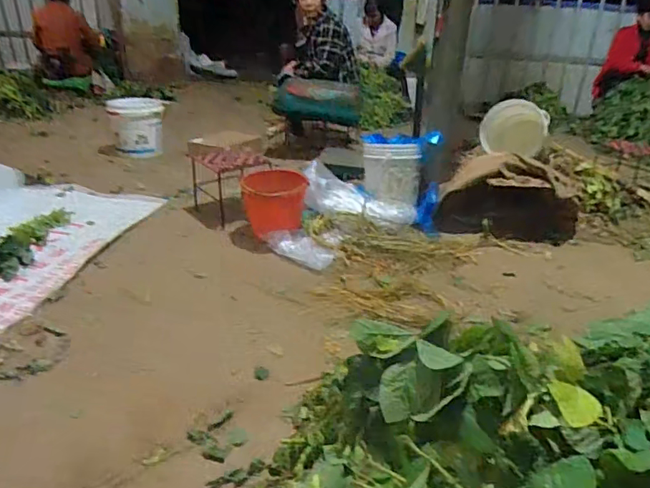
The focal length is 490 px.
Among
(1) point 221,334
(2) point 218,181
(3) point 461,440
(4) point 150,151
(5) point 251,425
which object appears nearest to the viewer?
(3) point 461,440

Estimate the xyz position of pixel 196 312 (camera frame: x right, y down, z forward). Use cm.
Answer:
(-35.8, 19.1, 137.1)

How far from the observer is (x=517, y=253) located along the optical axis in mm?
1728

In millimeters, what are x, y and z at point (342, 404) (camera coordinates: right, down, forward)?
(30, 269, 827)

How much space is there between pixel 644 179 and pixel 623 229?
0.50 meters

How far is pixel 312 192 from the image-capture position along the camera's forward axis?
1893 mm

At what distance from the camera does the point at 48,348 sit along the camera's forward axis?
3.967 ft

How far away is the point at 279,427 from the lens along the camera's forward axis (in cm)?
103.1

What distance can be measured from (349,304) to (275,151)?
5.025 ft

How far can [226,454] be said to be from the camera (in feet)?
3.17

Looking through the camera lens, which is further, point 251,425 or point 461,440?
point 251,425

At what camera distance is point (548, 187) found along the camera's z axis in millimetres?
1724

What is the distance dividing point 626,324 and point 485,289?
0.46 m

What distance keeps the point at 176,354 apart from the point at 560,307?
1.08 metres

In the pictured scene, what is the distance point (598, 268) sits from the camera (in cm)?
161.9

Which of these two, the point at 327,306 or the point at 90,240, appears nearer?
the point at 327,306

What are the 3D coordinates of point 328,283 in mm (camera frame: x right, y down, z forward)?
(11, 120, 1517)

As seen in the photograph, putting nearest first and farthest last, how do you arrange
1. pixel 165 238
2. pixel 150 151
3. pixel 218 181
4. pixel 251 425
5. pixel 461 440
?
pixel 461 440 < pixel 251 425 < pixel 165 238 < pixel 218 181 < pixel 150 151

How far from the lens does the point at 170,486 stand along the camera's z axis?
90.3 centimetres

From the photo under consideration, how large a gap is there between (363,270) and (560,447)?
1007 millimetres

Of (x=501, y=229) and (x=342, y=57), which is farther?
(x=342, y=57)

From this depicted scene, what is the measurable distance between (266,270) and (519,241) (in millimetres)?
918

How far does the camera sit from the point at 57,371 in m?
1.13
